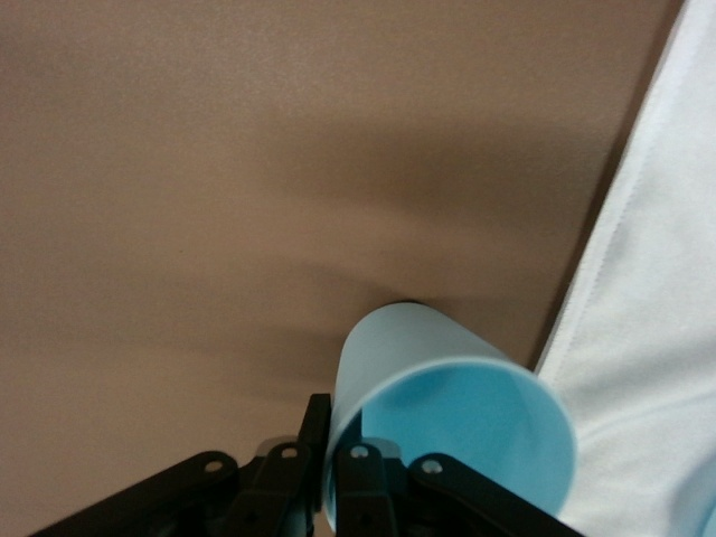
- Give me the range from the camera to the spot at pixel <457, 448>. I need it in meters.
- Close to 0.188m.
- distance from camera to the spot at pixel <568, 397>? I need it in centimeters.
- That's 21.2cm.
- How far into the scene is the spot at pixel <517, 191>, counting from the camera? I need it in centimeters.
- Around 18.1cm.
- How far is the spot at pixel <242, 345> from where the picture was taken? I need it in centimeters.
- 20.7cm.
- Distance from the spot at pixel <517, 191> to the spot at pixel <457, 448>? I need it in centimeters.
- They're about 11.3cm apart.
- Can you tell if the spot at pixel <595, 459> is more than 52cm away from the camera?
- No.
